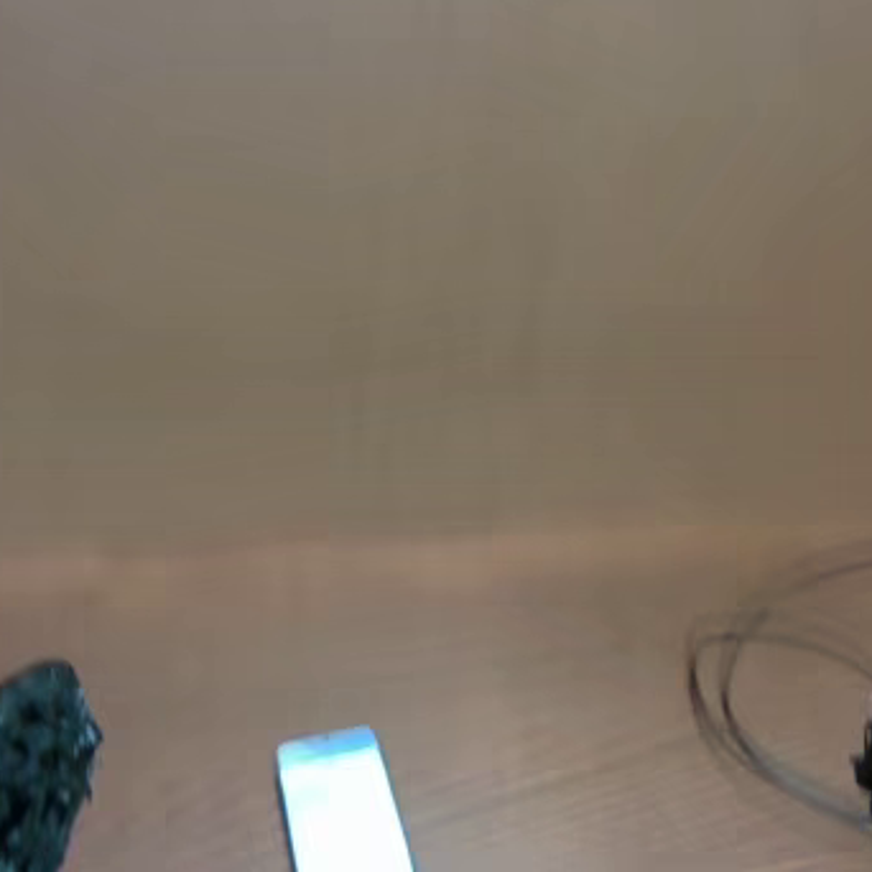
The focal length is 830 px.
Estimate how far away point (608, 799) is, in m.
0.619
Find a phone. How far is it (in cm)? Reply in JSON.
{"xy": [342, 817], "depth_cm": 56.4}
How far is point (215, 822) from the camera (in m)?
0.553
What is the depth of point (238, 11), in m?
0.540
